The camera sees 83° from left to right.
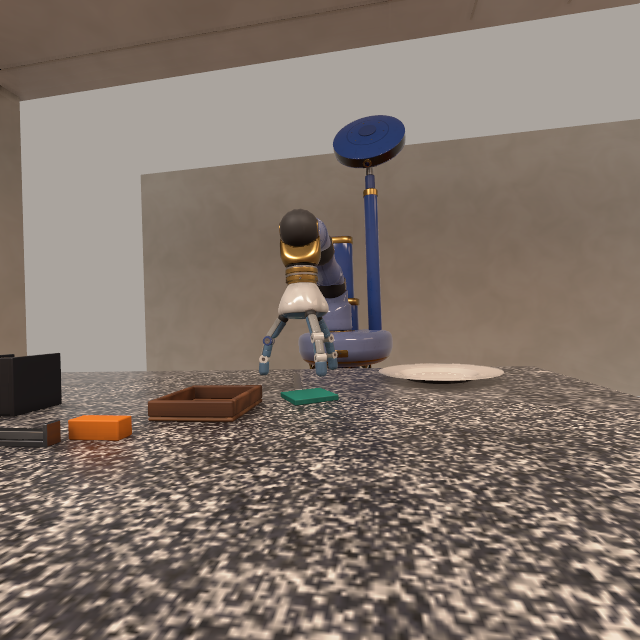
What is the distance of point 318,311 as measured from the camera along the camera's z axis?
2.051ft

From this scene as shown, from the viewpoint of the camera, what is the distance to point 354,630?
15.6cm

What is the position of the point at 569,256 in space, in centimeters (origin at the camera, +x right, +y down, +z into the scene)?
(268.9, -68.4, 387.8)

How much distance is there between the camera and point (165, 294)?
4653mm

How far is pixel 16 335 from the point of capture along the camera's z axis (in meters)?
2.980

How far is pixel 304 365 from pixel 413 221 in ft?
6.946

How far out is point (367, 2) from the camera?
89.75 inches

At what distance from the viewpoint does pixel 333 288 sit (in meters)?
1.262

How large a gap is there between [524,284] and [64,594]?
4.485 meters

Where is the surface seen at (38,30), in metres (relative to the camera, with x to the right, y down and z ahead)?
(-1.882, -1.935, 2.405)

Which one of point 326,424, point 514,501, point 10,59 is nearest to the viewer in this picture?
point 514,501

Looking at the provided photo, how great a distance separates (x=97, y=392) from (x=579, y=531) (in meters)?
0.847

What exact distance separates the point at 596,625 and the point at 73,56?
3.761 metres

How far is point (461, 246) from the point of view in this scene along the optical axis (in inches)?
159.80

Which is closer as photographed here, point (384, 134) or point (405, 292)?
point (384, 134)

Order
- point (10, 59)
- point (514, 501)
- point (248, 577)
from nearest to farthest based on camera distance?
point (248, 577), point (514, 501), point (10, 59)

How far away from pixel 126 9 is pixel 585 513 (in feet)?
10.598

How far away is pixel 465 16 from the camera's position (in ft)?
7.912

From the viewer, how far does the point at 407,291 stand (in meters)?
4.155

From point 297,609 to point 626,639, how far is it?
138 millimetres

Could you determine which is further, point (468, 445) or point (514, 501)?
point (468, 445)

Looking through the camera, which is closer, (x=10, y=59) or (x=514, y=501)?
(x=514, y=501)

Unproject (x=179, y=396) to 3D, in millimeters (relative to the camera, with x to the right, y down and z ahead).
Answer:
(-228, 124, 583)
